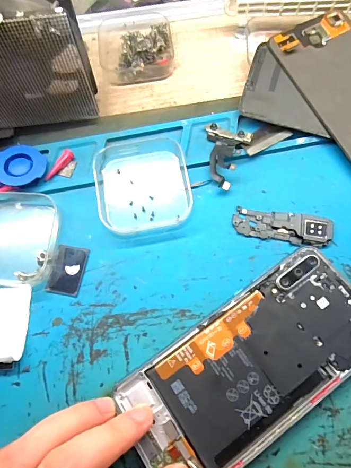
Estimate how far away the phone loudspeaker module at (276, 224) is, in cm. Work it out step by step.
Edge pixels: (231, 220), (333, 233)
Physical size ~ 6.9 cm
Size in the image = sqrt((333 - 231)**2 + (233 - 220)**2) = 103 px
Focal length ~ 330 px
Distance from the camera = focal length * physical size / size in the image = 330 * 6.9 / 103 = 22.1 cm
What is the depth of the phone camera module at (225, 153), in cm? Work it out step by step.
Edge pixels: (226, 130), (226, 191)
Physical size ~ 4.4 cm
Size in the image = 191 - 130 = 61 px
Distance from the camera = focal length * physical size / size in the image = 330 * 4.4 / 61 = 23.8 cm
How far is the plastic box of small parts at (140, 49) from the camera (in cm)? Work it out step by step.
Edge pixels: (97, 48), (173, 48)
Physical size ~ 6.4 cm
Size in the image = 173 - 97 = 76 px
Distance from the camera = focal length * physical size / size in the image = 330 * 6.4 / 76 = 27.8 cm
